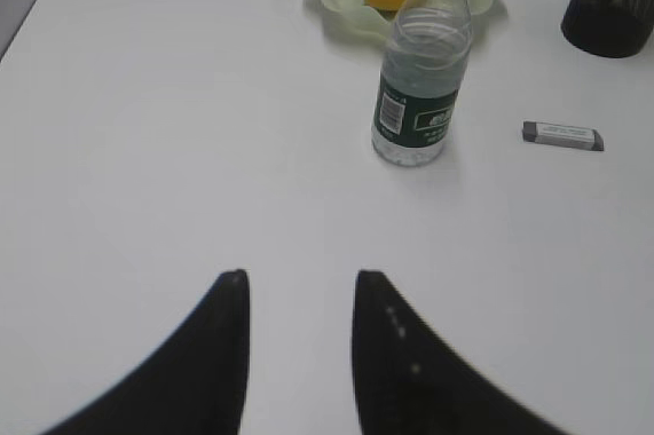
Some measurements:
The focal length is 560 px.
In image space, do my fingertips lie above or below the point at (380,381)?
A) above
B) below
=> A
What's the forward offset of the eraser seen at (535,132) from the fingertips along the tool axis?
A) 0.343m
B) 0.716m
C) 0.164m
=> A
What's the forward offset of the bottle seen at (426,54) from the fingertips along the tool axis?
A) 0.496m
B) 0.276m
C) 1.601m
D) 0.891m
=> B
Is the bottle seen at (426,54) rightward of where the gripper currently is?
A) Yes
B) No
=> A
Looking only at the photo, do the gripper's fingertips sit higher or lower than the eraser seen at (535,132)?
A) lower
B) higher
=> A
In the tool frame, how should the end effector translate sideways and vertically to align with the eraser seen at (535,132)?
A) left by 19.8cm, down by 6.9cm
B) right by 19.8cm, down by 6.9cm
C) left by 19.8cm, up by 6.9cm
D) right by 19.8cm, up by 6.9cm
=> B
